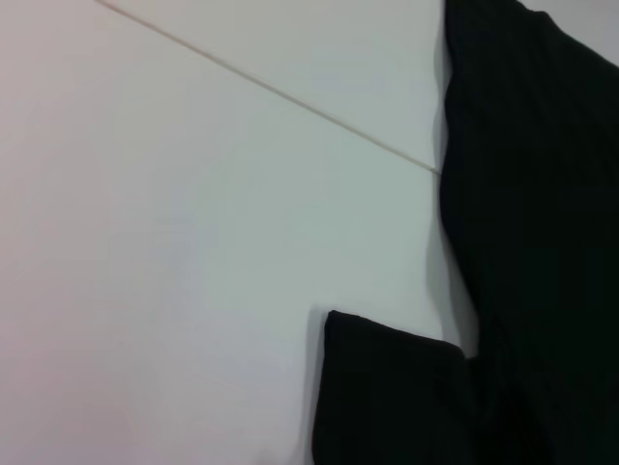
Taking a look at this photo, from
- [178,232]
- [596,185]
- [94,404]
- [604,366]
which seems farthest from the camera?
[596,185]

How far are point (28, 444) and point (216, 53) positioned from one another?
21.4cm

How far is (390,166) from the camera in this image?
334mm

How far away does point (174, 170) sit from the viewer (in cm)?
25.5

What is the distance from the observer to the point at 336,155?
31.5cm

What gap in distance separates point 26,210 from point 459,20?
390 mm

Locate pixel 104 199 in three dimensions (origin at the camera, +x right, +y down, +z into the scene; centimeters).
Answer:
(-7.7, -1.4, 23.0)

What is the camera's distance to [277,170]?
28.6 cm

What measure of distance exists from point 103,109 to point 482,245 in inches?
8.12

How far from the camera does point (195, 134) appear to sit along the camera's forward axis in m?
0.274

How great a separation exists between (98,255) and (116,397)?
53 millimetres

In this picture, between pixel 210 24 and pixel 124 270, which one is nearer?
pixel 124 270

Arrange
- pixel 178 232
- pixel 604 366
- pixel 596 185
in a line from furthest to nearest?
pixel 596 185, pixel 604 366, pixel 178 232

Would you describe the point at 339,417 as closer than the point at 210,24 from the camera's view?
Yes

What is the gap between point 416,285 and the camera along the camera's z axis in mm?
289

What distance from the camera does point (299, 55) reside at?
13.82 inches

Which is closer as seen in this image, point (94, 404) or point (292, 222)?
point (94, 404)

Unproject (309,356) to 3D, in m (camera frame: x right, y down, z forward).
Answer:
(0.002, 0.049, 0.236)

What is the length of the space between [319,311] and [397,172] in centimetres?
11.6

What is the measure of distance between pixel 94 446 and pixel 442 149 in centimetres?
26.8

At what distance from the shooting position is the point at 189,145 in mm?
268

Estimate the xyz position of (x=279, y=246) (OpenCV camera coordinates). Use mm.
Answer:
(-11, 5, 260)

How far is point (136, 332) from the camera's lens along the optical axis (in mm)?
206
